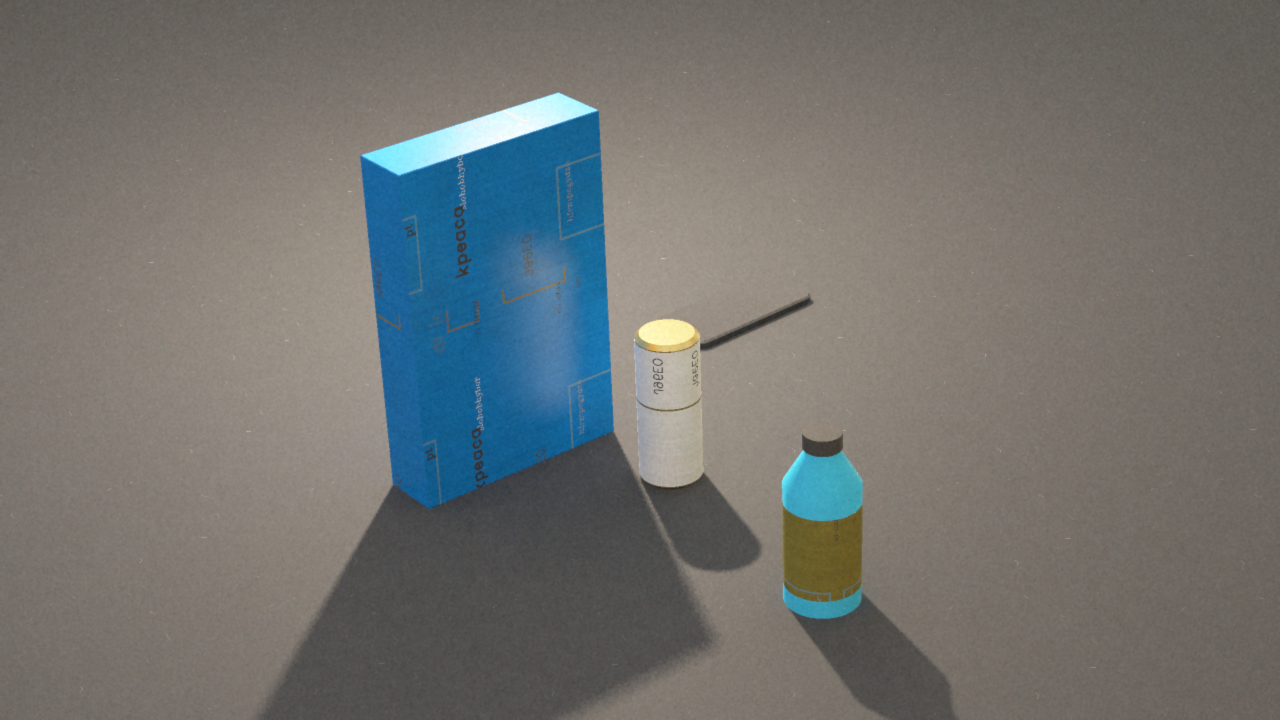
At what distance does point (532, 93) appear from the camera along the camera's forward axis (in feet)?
8.856

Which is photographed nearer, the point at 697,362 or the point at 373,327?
the point at 697,362

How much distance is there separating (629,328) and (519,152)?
381mm

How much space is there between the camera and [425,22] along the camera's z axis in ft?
9.621

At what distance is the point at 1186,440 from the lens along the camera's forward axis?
6.352 feet

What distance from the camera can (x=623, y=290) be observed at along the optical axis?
222.7 centimetres

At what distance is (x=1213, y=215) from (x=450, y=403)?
2.927ft

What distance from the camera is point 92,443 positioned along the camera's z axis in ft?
6.556

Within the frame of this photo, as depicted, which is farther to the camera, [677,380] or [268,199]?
[268,199]

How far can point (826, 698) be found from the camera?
163.5cm

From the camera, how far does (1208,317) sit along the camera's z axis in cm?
213.3

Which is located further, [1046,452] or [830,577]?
[1046,452]

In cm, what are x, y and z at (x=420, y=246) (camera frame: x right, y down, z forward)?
(-16.9, -8.8, 178.0)

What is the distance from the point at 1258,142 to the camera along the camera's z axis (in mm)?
2493

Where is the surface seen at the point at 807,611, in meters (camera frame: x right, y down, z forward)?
(0.125, 0.188, 1.723)

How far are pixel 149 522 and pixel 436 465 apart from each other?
24.0 cm

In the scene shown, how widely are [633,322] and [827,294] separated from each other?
191mm

